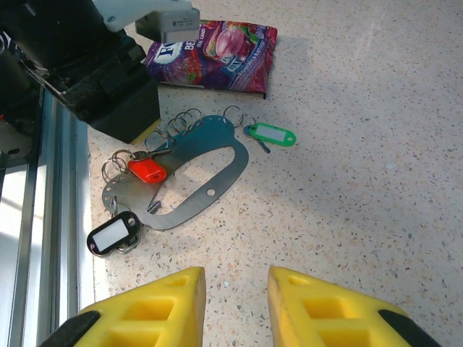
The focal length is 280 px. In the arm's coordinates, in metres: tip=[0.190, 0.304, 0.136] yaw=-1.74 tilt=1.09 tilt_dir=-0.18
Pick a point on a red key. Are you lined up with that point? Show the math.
Red key: at (147, 170)
Spot straight below the gripper: (233, 333)
Gap right in the picture ≈ -0.075 m
Gap up in the picture ≈ 0.126 m
Picture right, in the arm's axes = (cos(yaw), sin(yaw)) = (cos(-1.74), sin(-1.74)) = (-0.168, -0.986)
Picture up, in the arm's axes = (-sin(yaw), cos(yaw)) = (0.986, -0.168)
Move = gap right × picture right + gap up × picture up = -0.075 × (-0.168, -0.986) + 0.126 × (0.986, -0.168) = (0.137, 0.053) m
Target = tip + move = (0.190, 0.304) + (0.137, 0.053) = (0.327, 0.357) m
Length of the move = √(0.137² + 0.053²) = 0.147 m
Lined up (within 0.02 m)? 0.147 ≥ 0.02, so no
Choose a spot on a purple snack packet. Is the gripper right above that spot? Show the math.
Purple snack packet: at (217, 52)
Spot straight below the gripper: (233, 333)
Gap right in the picture ≈ -0.017 m
Gap up in the picture ≈ 0.291 m
Picture right, in the arm's axes = (cos(yaw), sin(yaw)) = (cos(-1.74), sin(-1.74)) = (-0.168, -0.986)
Picture up, in the arm's axes = (-sin(yaw), cos(yaw)) = (0.986, -0.168)
Move = gap right × picture right + gap up × picture up = -0.017 × (-0.168, -0.986) + 0.291 × (0.986, -0.168) = (0.290, -0.032) m
Target = tip + move = (0.190, 0.304) + (0.290, -0.032) = (0.480, 0.272) m
Length of the move = √(0.290² + (-0.032)²) = 0.292 m
Lined up (within 0.02 m)? 0.292 ≥ 0.02, so no
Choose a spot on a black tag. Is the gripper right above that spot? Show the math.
Black tag: at (113, 233)
Spot straight below the gripper: (233, 333)
Gap right in the picture ≈ -0.095 m
Gap up in the picture ≈ 0.068 m
Picture right, in the arm's axes = (cos(yaw), sin(yaw)) = (cos(-1.74), sin(-1.74)) = (-0.168, -0.986)
Picture up, in the arm's axes = (-sin(yaw), cos(yaw)) = (0.986, -0.168)
Move = gap right × picture right + gap up × picture up = -0.095 × (-0.168, -0.986) + 0.068 × (0.986, -0.168) = (0.083, 0.082) m
Target = tip + move = (0.190, 0.304) + (0.083, 0.082) = (0.273, 0.386) m
Length of the move = √(0.083² + 0.082²) = 0.117 m
Lined up (within 0.02 m)? 0.117 ≥ 0.02, so no
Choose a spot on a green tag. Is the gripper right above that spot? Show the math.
Green tag: at (272, 134)
Spot straight below the gripper: (233, 333)
Gap right in the picture ≈ 0.042 m
Gap up in the picture ≈ 0.183 m
Picture right, in the arm's axes = (cos(yaw), sin(yaw)) = (cos(-1.74), sin(-1.74)) = (-0.168, -0.986)
Picture up, in the arm's axes = (-sin(yaw), cos(yaw)) = (0.986, -0.168)
Move = gap right × picture right + gap up × picture up = 0.042 × (-0.168, -0.986) + 0.183 × (0.986, -0.168) = (0.173, -0.072) m
Target = tip + move = (0.190, 0.304) + (0.173, -0.072) = (0.363, 0.232) m
Length of the move = √(0.173² + (-0.072)²) = 0.187 m
Lined up (within 0.02 m)? 0.187 ≥ 0.02, so no
